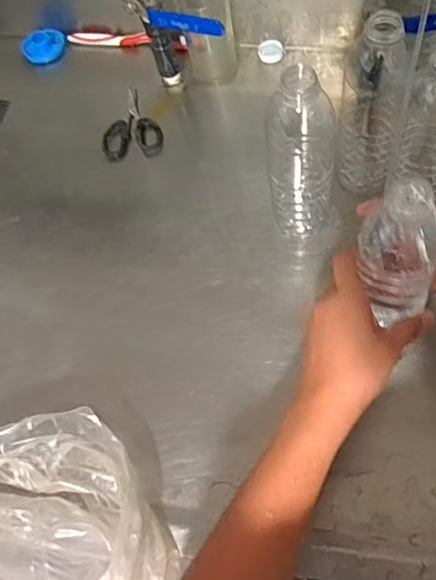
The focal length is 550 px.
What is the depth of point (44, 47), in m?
0.727
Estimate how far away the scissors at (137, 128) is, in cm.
67.3
